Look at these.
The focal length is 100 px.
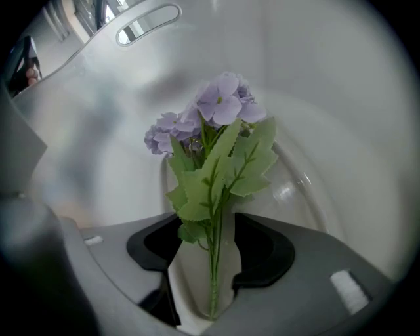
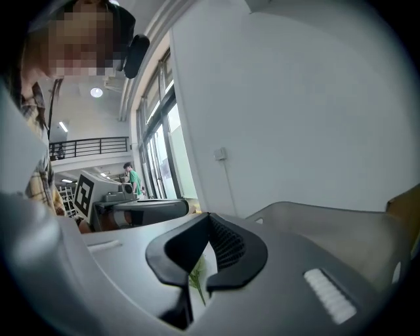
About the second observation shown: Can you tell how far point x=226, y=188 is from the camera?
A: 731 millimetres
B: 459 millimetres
A
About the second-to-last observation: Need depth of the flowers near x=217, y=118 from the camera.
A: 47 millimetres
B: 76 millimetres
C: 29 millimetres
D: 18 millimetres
B
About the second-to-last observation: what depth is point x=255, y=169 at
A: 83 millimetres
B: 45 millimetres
A
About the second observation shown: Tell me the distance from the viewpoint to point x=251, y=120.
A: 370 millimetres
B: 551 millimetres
B
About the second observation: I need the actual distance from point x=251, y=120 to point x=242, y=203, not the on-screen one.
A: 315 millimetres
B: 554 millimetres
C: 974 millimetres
B
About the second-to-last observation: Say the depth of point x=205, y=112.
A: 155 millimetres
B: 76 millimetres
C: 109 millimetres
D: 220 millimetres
B
